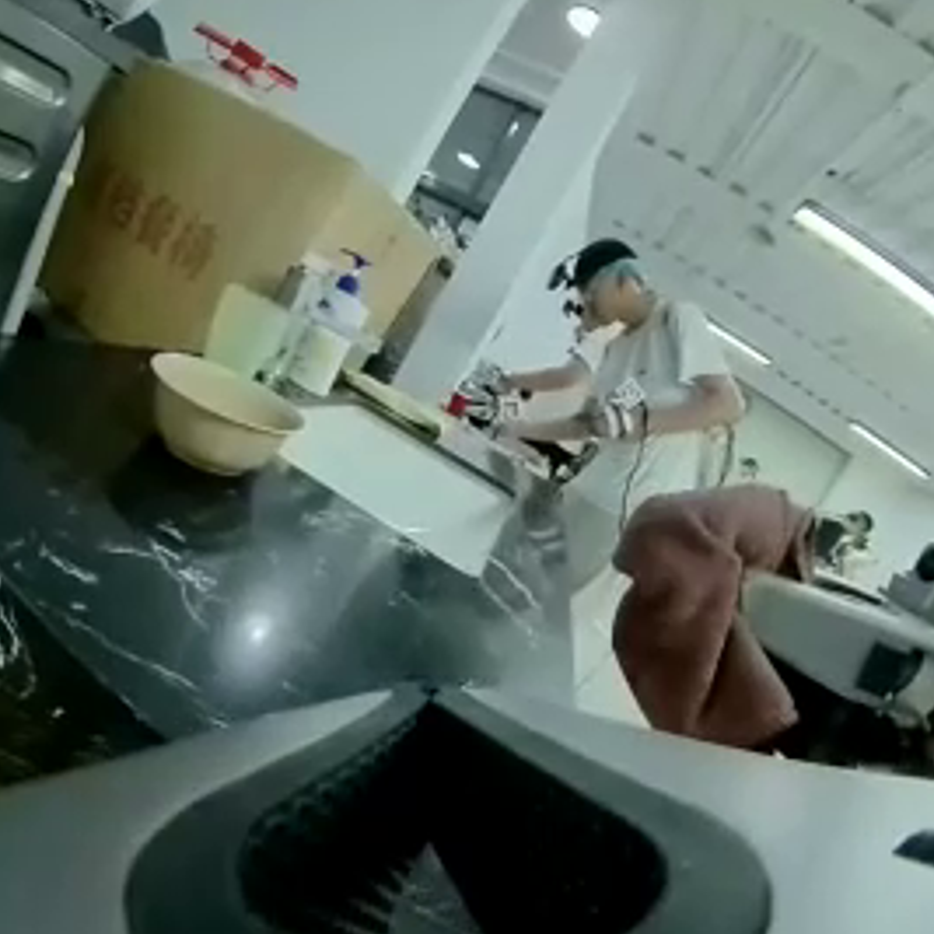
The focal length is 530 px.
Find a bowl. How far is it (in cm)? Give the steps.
Location: (218, 418)
Edge pixels: (157, 393), (278, 448)
Size in pixels = √((278 − 157)² + (448 − 393)²) = 133 px
Real size ≈ 8.8 cm
Distance from the camera = focal length × real size / size in pixels = 530 × 8.8 / 133 = 35.1 cm
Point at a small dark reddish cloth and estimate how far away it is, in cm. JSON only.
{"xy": [701, 676], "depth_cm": 17.1}
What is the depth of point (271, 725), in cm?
8.7
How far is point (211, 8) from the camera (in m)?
1.291
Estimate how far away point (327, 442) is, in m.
0.582
